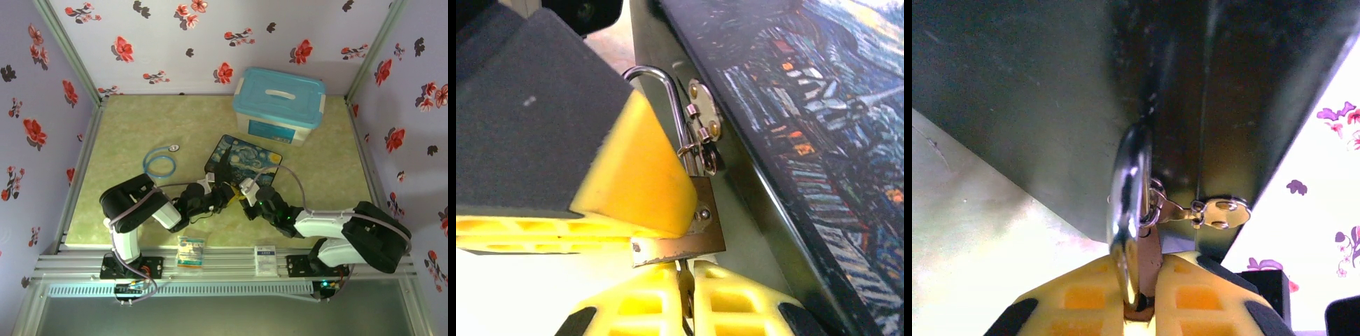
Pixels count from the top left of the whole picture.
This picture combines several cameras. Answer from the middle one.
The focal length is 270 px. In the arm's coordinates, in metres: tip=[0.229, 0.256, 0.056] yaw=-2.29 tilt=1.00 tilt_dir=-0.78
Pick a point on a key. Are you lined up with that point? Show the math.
Key: pixel (683, 268)
Going straight down, the gripper lands at: (686, 275)
Error right in the picture ≈ -0.002 m
Error up in the picture ≈ 0.001 m
Picture right, in the arm's axes = (cos(yaw), sin(yaw)) = (cos(-2.29), sin(-2.29)) = (-0.659, -0.752)
Picture up, in the arm's axes = (-sin(yaw), cos(yaw)) = (0.752, -0.659)
Move = error right * picture right + error up * picture up = -0.002 * (-0.659, -0.752) + 0.001 * (0.752, -0.659) = (0.002, 0.001) m
Goal = tip + move = (0.229, 0.256) + (0.002, 0.001) = (0.231, 0.257) m
Length of the move = sqrt(0.002^2 + 0.001^2) = 0.002 m
Lined up (within 0.02 m)? 0.002 < 0.02, so yes
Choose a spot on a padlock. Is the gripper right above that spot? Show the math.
Padlock: pixel (712, 234)
Going straight down, the gripper lands at: (686, 275)
Error right in the picture ≈ 0.007 m
Error up in the picture ≈ 0.010 m
Picture right, in the arm's axes = (cos(yaw), sin(yaw)) = (cos(-2.29), sin(-2.29)) = (-0.659, -0.752)
Picture up, in the arm's axes = (-sin(yaw), cos(yaw)) = (0.752, -0.659)
Move = error right * picture right + error up * picture up = 0.007 * (-0.659, -0.752) + 0.010 * (0.752, -0.659) = (0.003, -0.012) m
Goal = tip + move = (0.229, 0.256) + (0.003, -0.012) = (0.232, 0.244) m
Length of the move = sqrt(0.003^2 + (-0.012)^2) = 0.012 m
Lined up (within 0.02 m)? 0.012 < 0.02, so yes
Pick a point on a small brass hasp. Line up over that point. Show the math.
Small brass hasp: pixel (705, 118)
Going straight down, the gripper lands at: (686, 275)
Error right in the picture ≈ 0.005 m
Error up in the picture ≈ 0.044 m
Picture right, in the arm's axes = (cos(yaw), sin(yaw)) = (cos(-2.29), sin(-2.29)) = (-0.659, -0.752)
Picture up, in the arm's axes = (-sin(yaw), cos(yaw)) = (0.752, -0.659)
Move = error right * picture right + error up * picture up = 0.005 * (-0.659, -0.752) + 0.044 * (0.752, -0.659) = (0.030, -0.033) m
Goal = tip + move = (0.229, 0.256) + (0.030, -0.033) = (0.259, 0.223) m
Length of the move = sqrt(0.030^2 + (-0.033)^2) = 0.045 m
Lined up before moving (within 0.02 m)? 0.045 >= 0.02, so no
